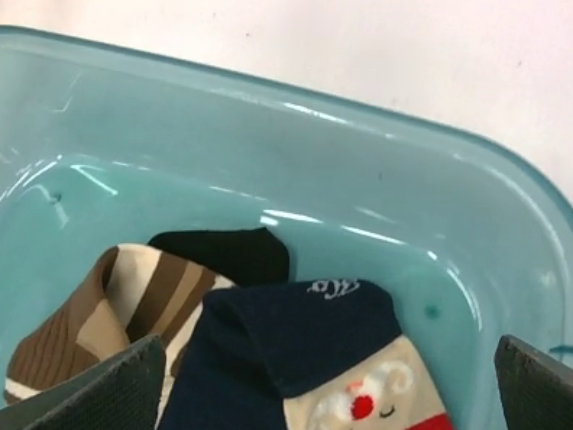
If the striped sock at pixel x=91, y=327 slid steadily leftward across the picture while the black sock at pixel x=227, y=254 stayed put, would their side-to-side gap shrink at first? no
Measuring in pixels up from the bottom edge of the photo, is the navy Santa sock at pixel x=251, y=427 at a greater height than the striped sock at pixel x=91, y=327? no
From the camera's view, which side of the black sock at pixel x=227, y=254 faces away from the striped sock at pixel x=91, y=327, left or right, so a sideways reach there won't hit the striped sock at pixel x=91, y=327? right
If pixel rows were numbered from the bottom of the photo upward, which of the navy Santa sock at pixel x=251, y=427 or the striped sock at pixel x=91, y=327 would sit on a higher-numbered row? the striped sock
